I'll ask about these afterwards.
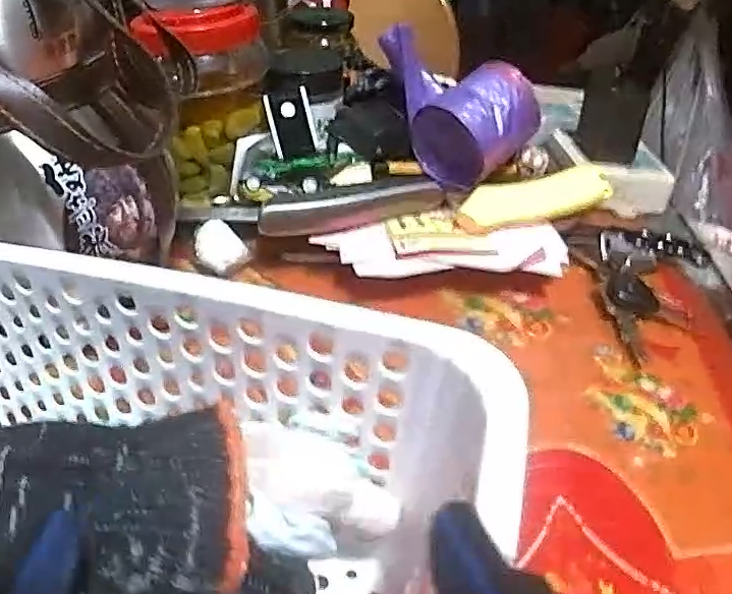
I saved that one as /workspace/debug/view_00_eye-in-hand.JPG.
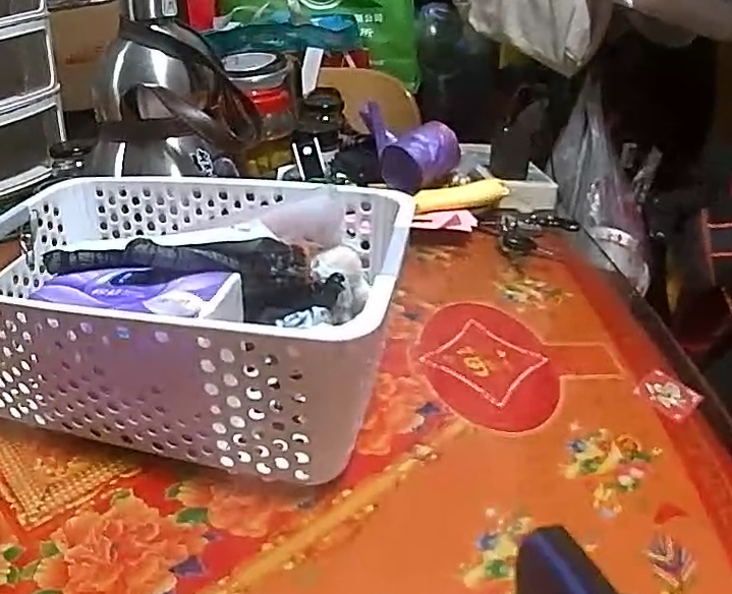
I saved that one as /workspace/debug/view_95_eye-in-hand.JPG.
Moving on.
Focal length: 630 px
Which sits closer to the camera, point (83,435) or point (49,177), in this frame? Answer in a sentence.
Point (83,435) is the nearer one.
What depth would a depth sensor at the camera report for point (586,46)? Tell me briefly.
About 32.0 inches from the camera.
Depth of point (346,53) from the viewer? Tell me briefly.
Around 44.4 inches.
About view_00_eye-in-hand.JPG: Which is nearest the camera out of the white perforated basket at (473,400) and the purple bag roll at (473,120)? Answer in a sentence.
That's the white perforated basket.
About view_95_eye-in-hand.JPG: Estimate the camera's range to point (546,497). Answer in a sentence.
The camera is 14.4 inches from point (546,497).
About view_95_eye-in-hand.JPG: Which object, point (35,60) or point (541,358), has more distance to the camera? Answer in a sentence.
Point (35,60), it's more distant.
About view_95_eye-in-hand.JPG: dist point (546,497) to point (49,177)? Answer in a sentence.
My estimate is 25.8 inches.
